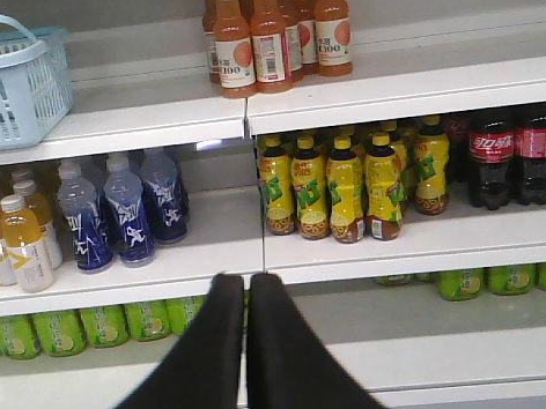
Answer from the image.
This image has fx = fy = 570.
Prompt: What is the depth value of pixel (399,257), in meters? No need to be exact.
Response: 1.05 meters

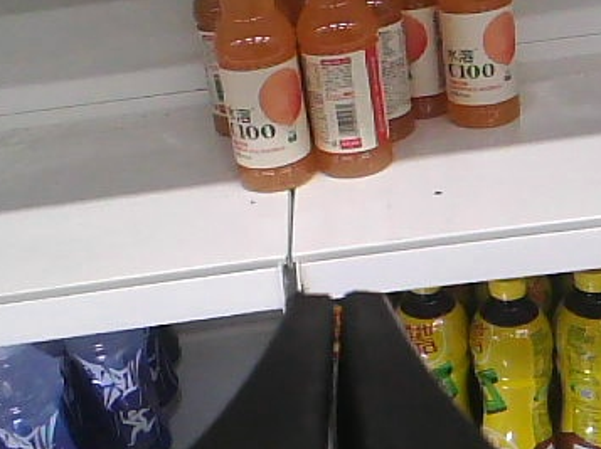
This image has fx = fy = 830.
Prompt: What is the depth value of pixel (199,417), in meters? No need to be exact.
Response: 0.90 meters

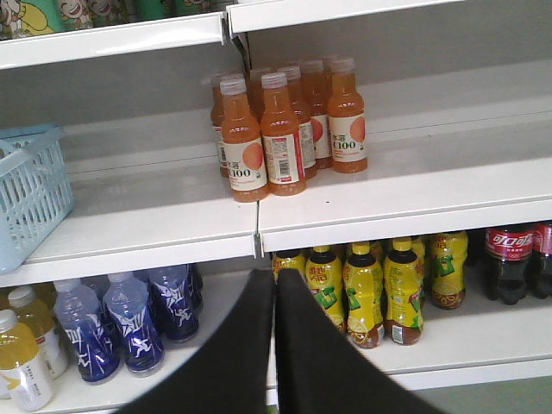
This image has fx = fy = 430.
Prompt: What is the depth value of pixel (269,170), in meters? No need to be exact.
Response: 0.71 meters

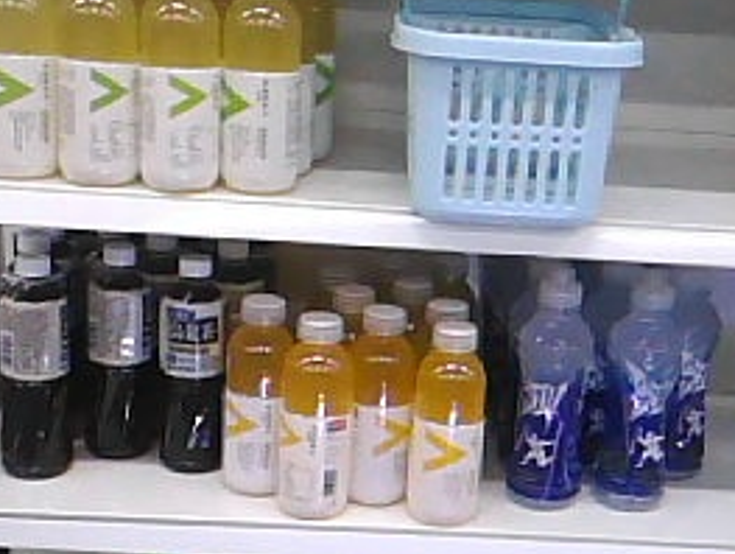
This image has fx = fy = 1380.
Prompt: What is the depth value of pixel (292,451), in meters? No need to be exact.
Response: 1.23 meters

